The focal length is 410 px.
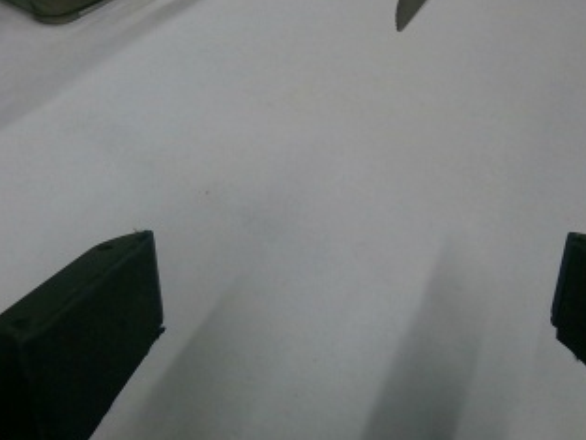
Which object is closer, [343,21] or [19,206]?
[19,206]

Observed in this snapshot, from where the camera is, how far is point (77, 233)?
0.128 metres

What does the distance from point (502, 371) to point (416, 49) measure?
162mm

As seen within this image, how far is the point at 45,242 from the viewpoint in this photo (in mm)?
125

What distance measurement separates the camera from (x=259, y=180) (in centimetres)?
14.7

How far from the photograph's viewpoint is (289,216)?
0.459 ft

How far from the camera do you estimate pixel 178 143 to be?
0.502 ft

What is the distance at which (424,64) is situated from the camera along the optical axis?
20.1cm

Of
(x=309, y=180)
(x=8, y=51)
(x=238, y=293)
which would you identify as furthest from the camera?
(x=8, y=51)

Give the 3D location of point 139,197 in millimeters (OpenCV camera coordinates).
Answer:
(-50, -7, 138)

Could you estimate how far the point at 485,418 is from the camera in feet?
0.357

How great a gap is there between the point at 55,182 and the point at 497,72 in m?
0.207

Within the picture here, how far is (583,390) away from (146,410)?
12.4 cm

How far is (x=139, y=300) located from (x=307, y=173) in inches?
3.41

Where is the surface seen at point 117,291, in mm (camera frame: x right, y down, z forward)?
(-30, 12, 73)

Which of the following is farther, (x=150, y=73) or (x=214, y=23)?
(x=214, y=23)

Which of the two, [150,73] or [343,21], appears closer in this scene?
[150,73]

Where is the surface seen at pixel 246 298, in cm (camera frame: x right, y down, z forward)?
(-1.4, 2.3, 12.2)

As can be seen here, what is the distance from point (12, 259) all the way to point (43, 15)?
0.117m

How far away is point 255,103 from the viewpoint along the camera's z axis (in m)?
0.170

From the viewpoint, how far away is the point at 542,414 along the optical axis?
11.1cm

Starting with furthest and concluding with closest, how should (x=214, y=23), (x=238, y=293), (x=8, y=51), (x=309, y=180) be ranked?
(x=214, y=23), (x=8, y=51), (x=309, y=180), (x=238, y=293)

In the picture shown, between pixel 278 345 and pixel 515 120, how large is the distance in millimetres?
153
